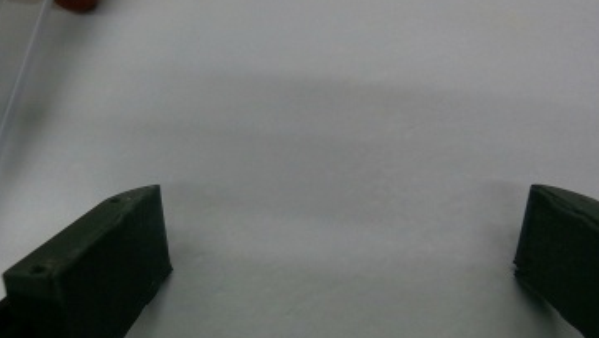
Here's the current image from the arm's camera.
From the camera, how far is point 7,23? 14.6 centimeters.
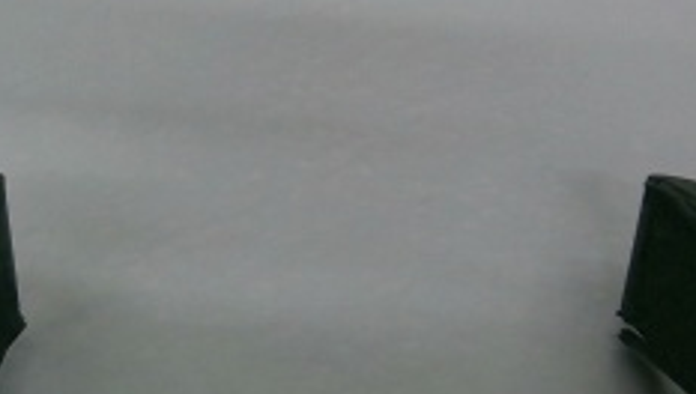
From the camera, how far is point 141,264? 10.7 centimeters.
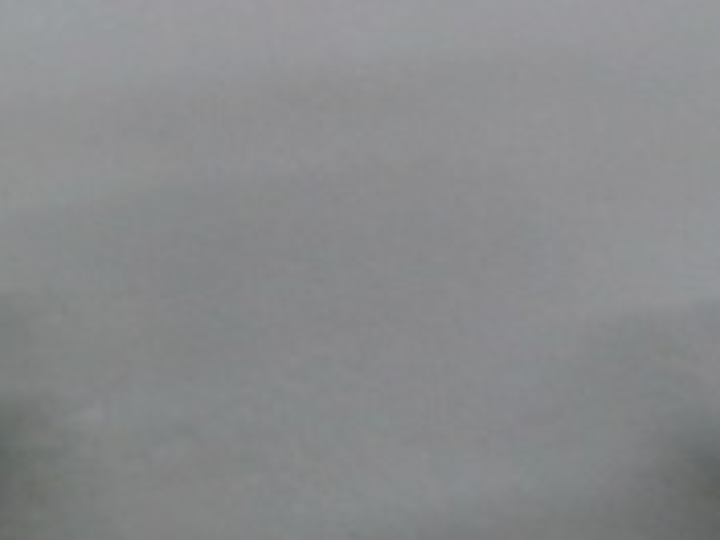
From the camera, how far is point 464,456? 13.1 centimeters.
